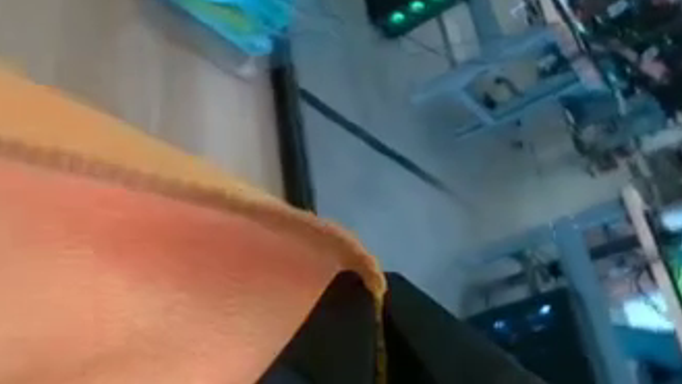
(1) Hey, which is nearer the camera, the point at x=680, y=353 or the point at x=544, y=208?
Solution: The point at x=680, y=353.
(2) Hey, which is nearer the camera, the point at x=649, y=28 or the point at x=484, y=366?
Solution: The point at x=484, y=366.
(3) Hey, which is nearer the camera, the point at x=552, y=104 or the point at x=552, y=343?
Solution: The point at x=552, y=343.
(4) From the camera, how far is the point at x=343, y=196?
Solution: 268 centimetres.
